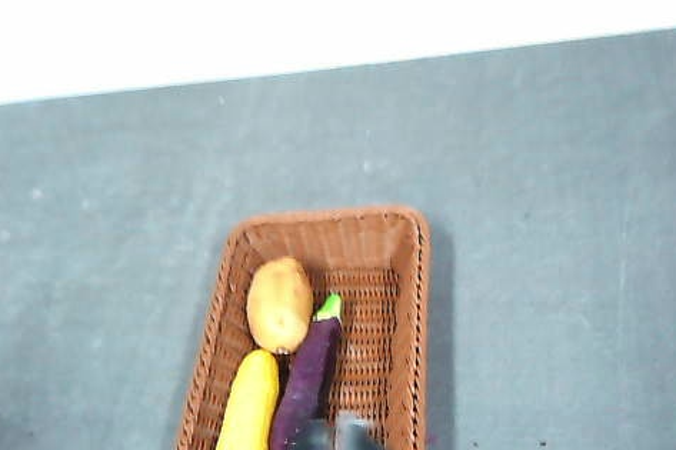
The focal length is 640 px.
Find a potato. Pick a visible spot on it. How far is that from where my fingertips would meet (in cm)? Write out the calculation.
Where the fingertips would meet: at (340, 435), depth ≈ 13.4 cm
Potato: at (280, 299), depth ≈ 55.1 cm
Forward = object depth - fingertip depth = 55.1 - 13.4 = 41.7 cm
Right of the fingertips ≈ -5.2 cm
Down from the fingertips ≈ -3.6 cm
Total distance = sqrt(forward^2 + right^2 + down^2) = sqrt(41.7^2 + (-5.2)^2 + (-3.6)^2) = 42.2 cm
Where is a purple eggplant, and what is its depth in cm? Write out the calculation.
Pixel: (306, 392)
Edges: (289, 373), (328, 386)
Size in the image = sqrt((328 - 289)^2 + (386 - 373)^2) = 41 px
Physical size ≈ 3.5 cm
Depth = focal length * physical size / size in the image = 640 * 3.5 / 41 = 54.6 cm
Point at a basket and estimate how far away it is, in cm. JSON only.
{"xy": [366, 255], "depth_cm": 62.1}
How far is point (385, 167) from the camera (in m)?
0.718
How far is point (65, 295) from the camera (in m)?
0.692
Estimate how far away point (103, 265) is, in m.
0.708
